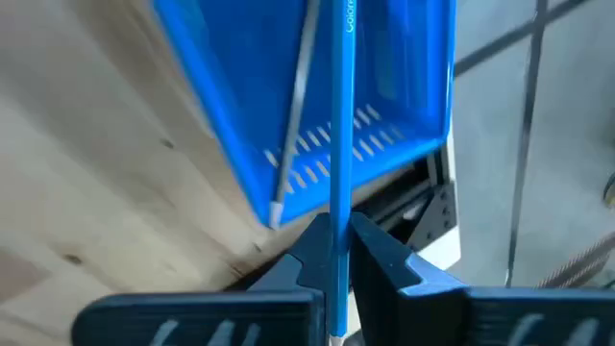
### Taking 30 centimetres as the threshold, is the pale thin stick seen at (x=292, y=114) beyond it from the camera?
no

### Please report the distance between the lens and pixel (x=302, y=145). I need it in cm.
19.6

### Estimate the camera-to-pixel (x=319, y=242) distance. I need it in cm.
8.0

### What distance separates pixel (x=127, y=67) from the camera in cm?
14.3

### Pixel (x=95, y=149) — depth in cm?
15.4

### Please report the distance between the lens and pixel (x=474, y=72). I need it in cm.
135.3

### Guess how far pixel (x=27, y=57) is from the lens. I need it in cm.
12.7

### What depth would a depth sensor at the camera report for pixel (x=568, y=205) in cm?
249.9

